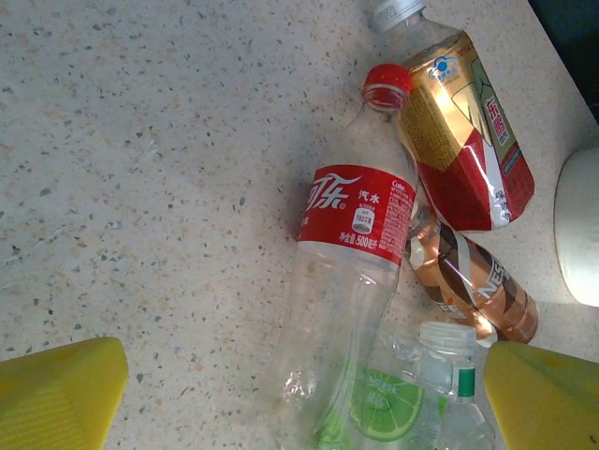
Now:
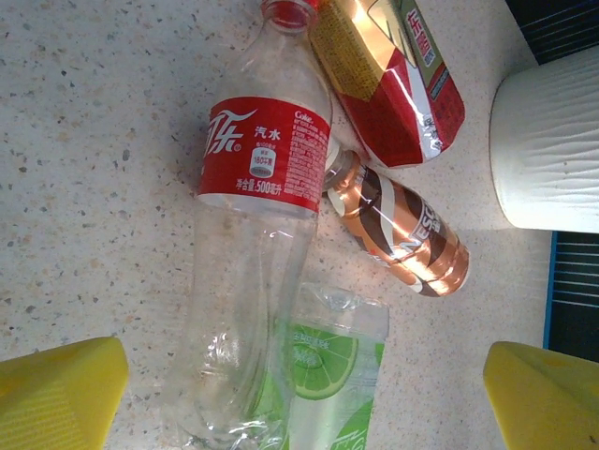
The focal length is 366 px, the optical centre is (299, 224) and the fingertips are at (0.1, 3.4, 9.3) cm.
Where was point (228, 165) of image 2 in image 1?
[333, 219]
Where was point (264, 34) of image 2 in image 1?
[363, 112]
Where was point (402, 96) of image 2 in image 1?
[477, 169]
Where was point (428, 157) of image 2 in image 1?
[496, 225]
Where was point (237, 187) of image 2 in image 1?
[340, 239]
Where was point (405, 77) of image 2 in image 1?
[481, 153]
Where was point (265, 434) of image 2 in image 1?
out of view
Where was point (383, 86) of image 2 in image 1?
[459, 160]
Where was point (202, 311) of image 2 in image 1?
[287, 342]
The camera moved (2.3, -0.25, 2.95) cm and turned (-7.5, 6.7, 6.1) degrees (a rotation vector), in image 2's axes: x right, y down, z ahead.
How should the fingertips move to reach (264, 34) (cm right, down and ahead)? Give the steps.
Same point in image 1: (363, 112)
Lens distortion: small
With the camera's turn undone = (363, 112) rotated by (7.5, -6.7, -6.1) degrees = (306, 55)
Disparity in x = 306 - 264 = 42 px
Pixels from centre = 306 - 299 = 7 px
Depth = (focal length * move right - pixels from centre * move ahead) / disparity = (366 * 2.3 - 7 * 2.95) / 42 = (841.8 - 20.65) / 42 = 821.15 / 42 = 19.6 cm
Right of the camera = (x - centre x) * depth / focal length = (264 - 299) * 19.6 / 366 = -1.9 cm
Down from the camera = (y - centre y) * depth / focal length = (34 - 224) * 19.6 / 366 = -10.2 cm
Offset = (right, down, depth) - fingertips = (-1.9, -10.2, 19.6) - (0.1, 3.4, 9.3) = (-2.0, -13.6, 10.3) cm
Between the fingers? no
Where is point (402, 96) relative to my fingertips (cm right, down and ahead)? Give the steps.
Same point in image 1: (477, 169)
Lens distortion: small
With the camera's turn undone = (477, 169) rotated by (7.5, -6.7, -6.1) degrees = (422, 106)
Disparity in x = 422 - 402 = 20 px
Pixels from centre = 422 - 299 = 123 px
Depth = (focal length * move right - pixels from centre * move ahead) / disparity = (366 * 2.3 - 123 * 2.95) / 20 = (841.8 - 362.85) / 20 = 478.95 / 20 = 23.9 cm
Right of the camera = (x - centre x) * depth / focal length = (402 - 299) * 23.9 / 366 = 6.7 cm
Down from the camera = (y - centre y) * depth / focal length = (96 - 224) * 23.9 / 366 = -8.4 cm
Offset = (right, down, depth) - fingertips = (6.7, -8.4, 23.9) - (0.1, 3.4, 9.3) = (6.6, -11.8, 14.6) cm
Between the fingers? no
